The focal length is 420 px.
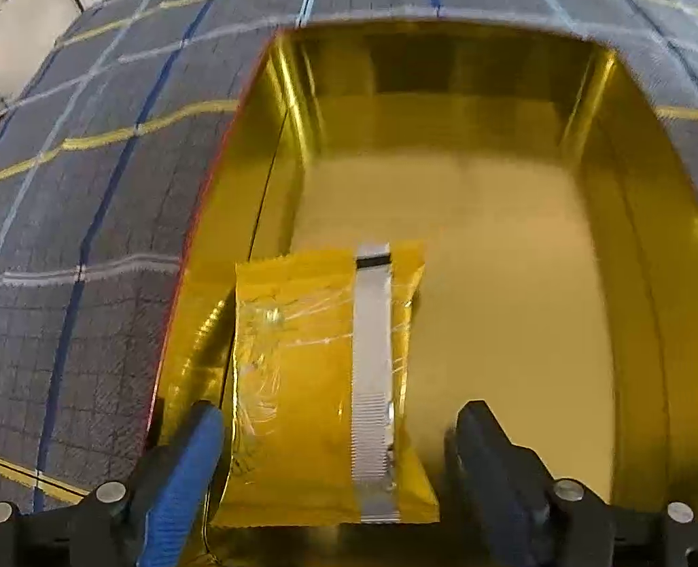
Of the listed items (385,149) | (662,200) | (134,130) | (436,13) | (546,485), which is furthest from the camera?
(436,13)

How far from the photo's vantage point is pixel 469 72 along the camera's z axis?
0.193 metres

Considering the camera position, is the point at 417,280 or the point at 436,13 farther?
the point at 436,13

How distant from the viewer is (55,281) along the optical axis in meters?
0.191

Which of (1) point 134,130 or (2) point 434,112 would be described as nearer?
(2) point 434,112

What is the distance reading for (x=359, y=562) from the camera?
0.119 m

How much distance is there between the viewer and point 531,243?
0.549ft

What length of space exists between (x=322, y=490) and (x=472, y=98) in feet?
0.662

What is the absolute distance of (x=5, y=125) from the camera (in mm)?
297

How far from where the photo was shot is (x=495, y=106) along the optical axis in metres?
0.204

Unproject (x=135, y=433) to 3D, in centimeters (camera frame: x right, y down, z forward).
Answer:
(-8.7, 6.1, 14.7)

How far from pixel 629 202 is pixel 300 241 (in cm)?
15.7

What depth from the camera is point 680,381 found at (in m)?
0.118

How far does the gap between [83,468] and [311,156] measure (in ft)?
0.597

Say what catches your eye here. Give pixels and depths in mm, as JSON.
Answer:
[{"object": "yellow snack packet", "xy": [314, 381], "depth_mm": 129}, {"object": "open gold tin", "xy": [675, 313], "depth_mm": 127}]

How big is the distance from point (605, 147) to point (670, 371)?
0.396 feet

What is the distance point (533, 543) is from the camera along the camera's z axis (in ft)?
0.205

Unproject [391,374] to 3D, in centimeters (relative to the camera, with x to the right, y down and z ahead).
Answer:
(1.3, 2.7, 12.3)
